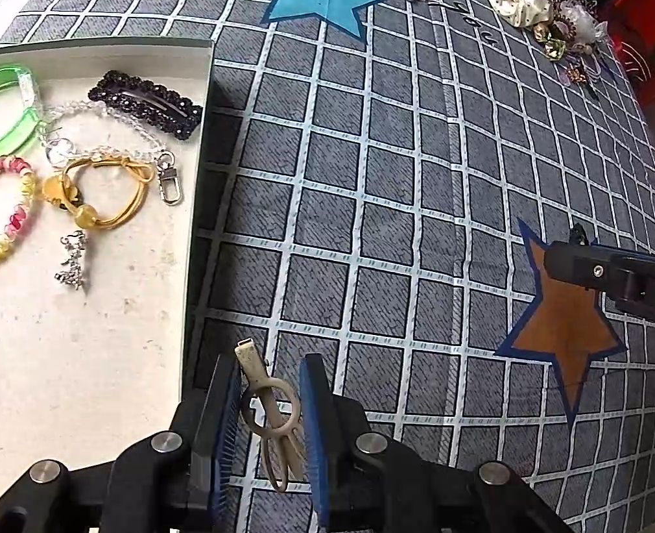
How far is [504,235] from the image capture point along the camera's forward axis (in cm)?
27.4

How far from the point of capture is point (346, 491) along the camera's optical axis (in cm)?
7.0

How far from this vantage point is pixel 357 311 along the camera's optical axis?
22.7 cm

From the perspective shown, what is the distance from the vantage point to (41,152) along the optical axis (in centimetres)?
19.4

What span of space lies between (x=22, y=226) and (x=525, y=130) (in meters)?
0.394

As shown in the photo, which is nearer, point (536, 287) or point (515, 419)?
point (515, 419)

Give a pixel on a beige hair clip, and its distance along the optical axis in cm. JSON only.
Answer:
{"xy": [270, 404], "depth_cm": 12.6}

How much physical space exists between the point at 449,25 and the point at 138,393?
40.8 cm

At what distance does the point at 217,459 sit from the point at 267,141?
206 mm

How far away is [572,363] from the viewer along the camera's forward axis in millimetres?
262

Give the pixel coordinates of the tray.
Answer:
(196, 210)

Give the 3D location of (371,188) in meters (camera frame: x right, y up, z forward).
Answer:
(0.029, 0.049, 0.252)

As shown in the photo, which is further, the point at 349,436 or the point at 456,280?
the point at 456,280

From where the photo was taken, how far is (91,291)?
7.25 inches

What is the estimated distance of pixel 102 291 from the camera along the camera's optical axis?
18.6cm

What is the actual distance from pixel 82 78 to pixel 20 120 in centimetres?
5.7

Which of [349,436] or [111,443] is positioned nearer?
[349,436]

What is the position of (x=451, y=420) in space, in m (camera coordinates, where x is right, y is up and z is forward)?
(0.077, -0.092, 0.223)

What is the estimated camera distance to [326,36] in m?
0.284
